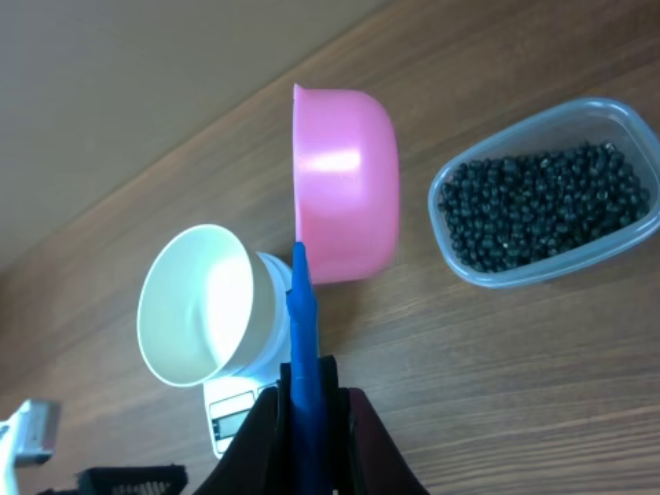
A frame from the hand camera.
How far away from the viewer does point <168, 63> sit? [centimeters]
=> Around 57.3 cm.
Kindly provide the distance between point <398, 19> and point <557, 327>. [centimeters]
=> Around 40.0 cm, point to point.
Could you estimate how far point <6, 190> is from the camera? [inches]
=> About 28.2 in.
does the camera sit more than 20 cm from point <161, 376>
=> yes
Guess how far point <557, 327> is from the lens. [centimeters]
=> Maybe 36.9 cm.
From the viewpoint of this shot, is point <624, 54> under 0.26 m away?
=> no
